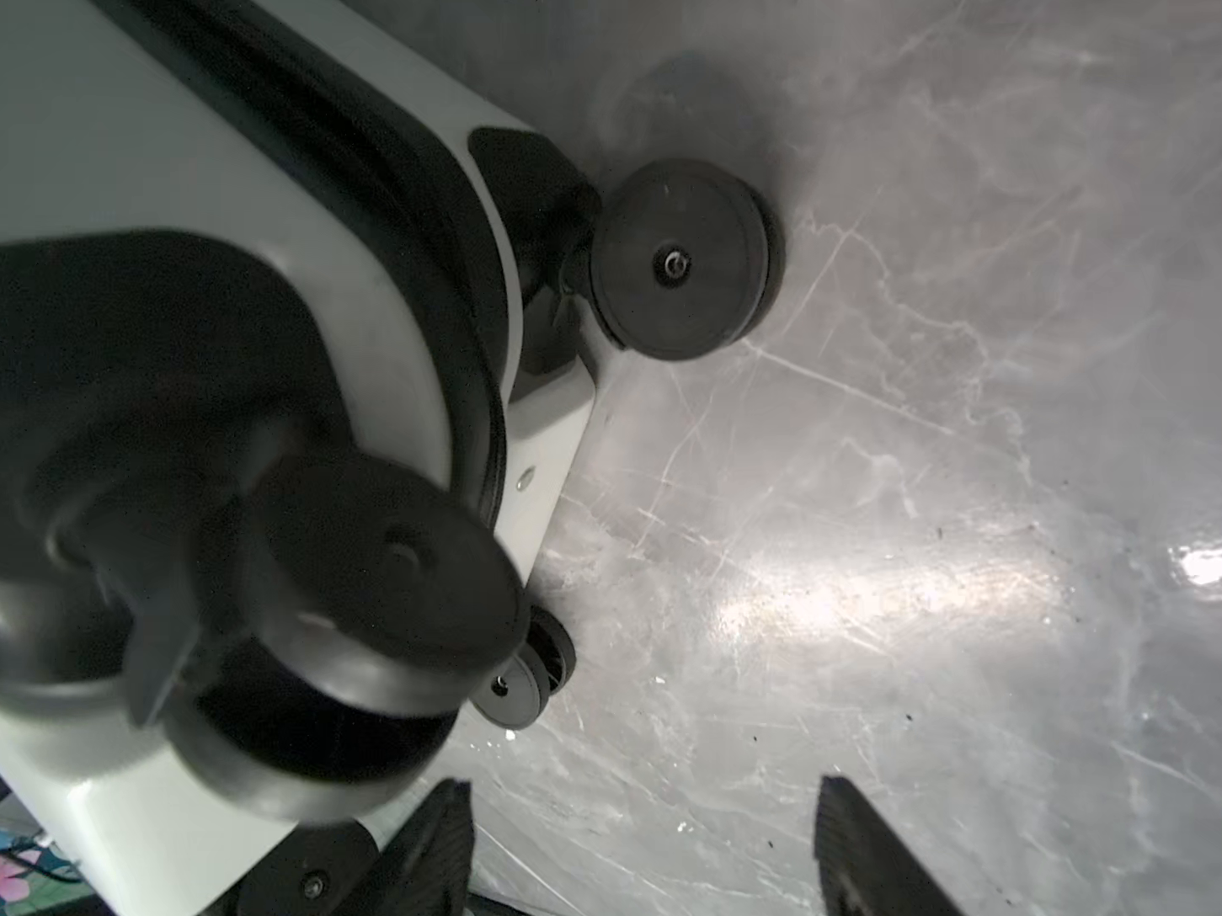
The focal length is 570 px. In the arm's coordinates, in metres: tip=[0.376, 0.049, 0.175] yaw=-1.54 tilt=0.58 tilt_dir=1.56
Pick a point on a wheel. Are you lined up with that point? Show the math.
Wheel: pixel (688, 253)
Where the gripper would land: (858, 461)
Gap right in the image ≈ -0.055 m
Gap up in the image ≈ 0.071 m
Image right, in the arm's axes = (cos(yaw), sin(yaw)) = (cos(-1.54), sin(-1.54)) = (0.031, -1.000)
Image up, in the arm's axes = (-sin(yaw), cos(yaw)) = (1.000, 0.031)
Move = gap right × image right + gap up × image up = -0.055 × (0.031, -1.000) + 0.071 × (1.000, 0.031) = (0.069, 0.057) m
Target = tip + move = (0.376, 0.049) + (0.069, 0.057) = (0.445, 0.106) m
Distance to move = √(0.069² + 0.057²) = 0.089 m
Lined up (within 0.02 m)? 0.089 ≥ 0.02, so no
